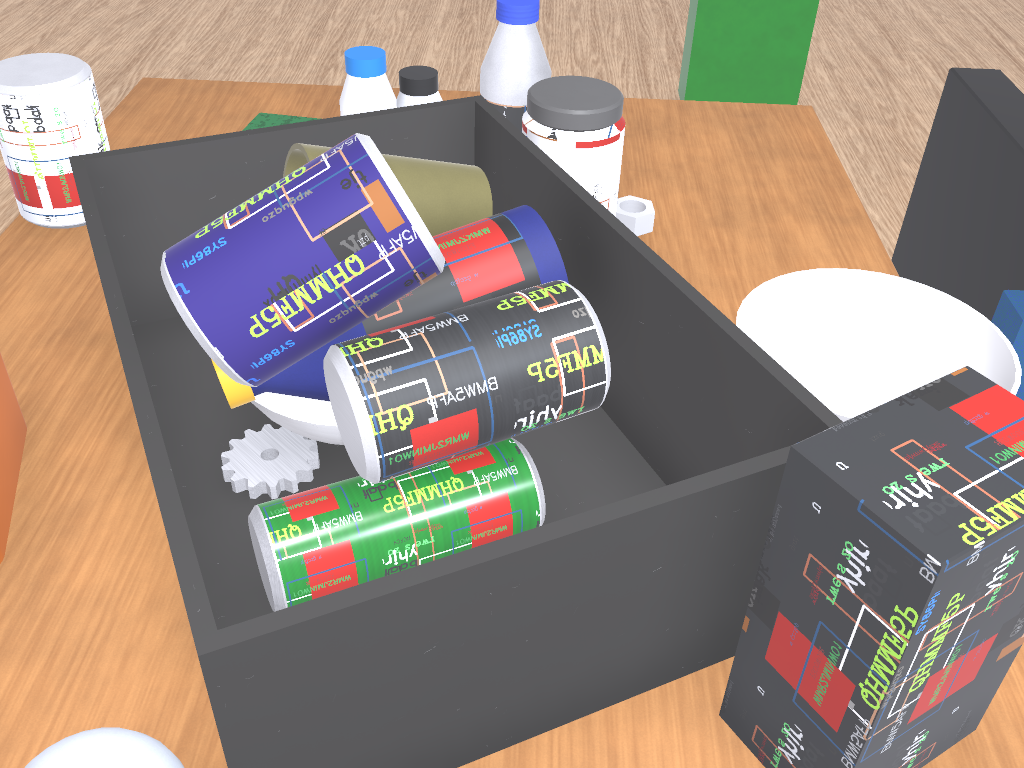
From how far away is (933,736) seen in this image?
396 millimetres

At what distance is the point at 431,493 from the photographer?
1.503ft

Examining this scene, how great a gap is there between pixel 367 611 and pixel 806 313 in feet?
1.36

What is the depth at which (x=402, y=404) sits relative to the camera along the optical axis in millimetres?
425

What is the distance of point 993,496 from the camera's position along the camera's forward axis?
317 mm

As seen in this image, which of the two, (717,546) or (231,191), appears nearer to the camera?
(717,546)

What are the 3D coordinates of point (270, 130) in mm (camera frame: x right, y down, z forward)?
(-149, -156, 610)

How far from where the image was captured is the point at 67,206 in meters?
0.73

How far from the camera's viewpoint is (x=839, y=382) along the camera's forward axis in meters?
0.62

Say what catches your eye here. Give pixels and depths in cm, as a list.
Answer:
- box [887,584]: 31.5 cm
- bowl [871,336]: 64.2 cm

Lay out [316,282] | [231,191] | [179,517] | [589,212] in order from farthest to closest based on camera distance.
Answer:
[231,191] > [589,212] > [316,282] > [179,517]

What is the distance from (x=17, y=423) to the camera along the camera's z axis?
54.8cm

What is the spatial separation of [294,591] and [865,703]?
0.24m

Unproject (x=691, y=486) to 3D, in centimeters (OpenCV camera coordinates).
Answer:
(6.7, 3.8, 37.1)

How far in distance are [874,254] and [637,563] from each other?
46.7 cm

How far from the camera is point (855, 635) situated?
13.24 inches

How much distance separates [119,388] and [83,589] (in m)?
0.16

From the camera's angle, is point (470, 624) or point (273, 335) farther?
point (273, 335)
